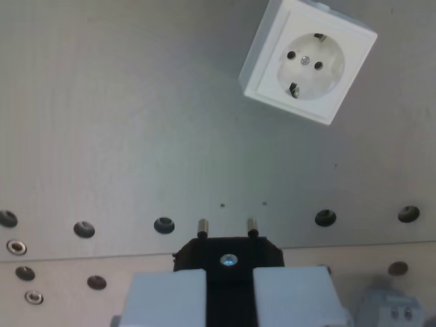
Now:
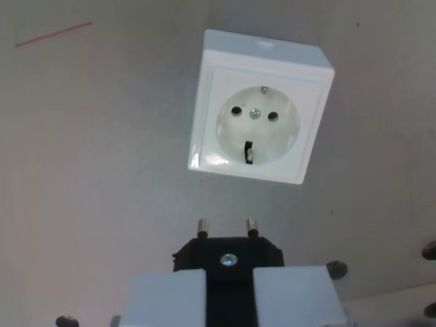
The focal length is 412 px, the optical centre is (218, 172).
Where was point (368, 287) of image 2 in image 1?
[348, 238]
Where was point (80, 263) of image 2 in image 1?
[113, 173]
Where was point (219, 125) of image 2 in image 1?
[280, 61]
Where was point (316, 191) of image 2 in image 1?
[327, 145]
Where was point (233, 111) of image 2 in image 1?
[288, 55]
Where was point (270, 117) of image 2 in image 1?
[316, 66]
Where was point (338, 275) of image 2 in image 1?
[326, 224]
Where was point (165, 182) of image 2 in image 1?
[206, 113]
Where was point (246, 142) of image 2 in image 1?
[292, 83]
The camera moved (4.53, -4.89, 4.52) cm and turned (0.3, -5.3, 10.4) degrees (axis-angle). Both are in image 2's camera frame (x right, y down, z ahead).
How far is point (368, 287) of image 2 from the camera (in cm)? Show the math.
In image 1: (348, 238)
Lens distortion: small
With the camera's turn undone = (348, 238) rotated by (-0.3, 5.3, -10.4) degrees = (402, 214)
Disparity in y = 214 - 287 = -73 px
Pixels from centre = 214 - 172 = 42 px
Depth = (focal length × move down - pixels from centre × move ahead) / disparity = (412 × (-4.89) - 42 × 4.52) / (-73) = (-2014.68 - 189.84) / (-73) = -2204.52 / (-73) = 30.2 cm
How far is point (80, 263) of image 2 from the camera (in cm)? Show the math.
In image 1: (113, 173)
Lens distortion: small
With the camera's turn undone = (113, 173) rotated by (-0.3, 5.3, -10.4) degrees = (155, 190)
Disparity in x = 155 - 80 = 75 px
Pixels from centre = 155 - 218 = -63 px
Depth = (focal length × move right - pixels from centre × move ahead) / disparity = (412 × 4.53 - (-63) × 4.52) / 75 = (1866.36 - (-284.76)) / 75 = 2151.12 / 75 = 28.7 cm
